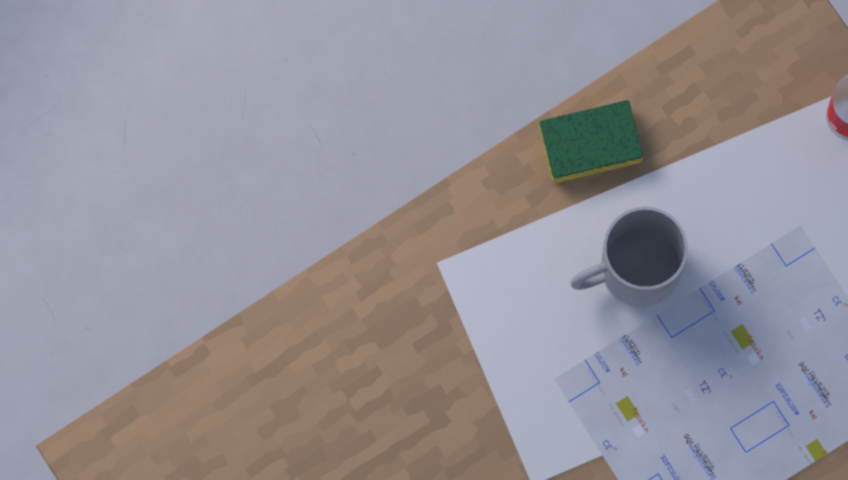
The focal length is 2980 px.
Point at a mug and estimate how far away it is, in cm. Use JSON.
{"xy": [639, 258], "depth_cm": 303.3}
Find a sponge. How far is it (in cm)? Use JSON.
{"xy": [591, 141], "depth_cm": 303.1}
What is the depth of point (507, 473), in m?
3.005
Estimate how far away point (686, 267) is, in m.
3.034
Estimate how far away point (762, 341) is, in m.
3.017
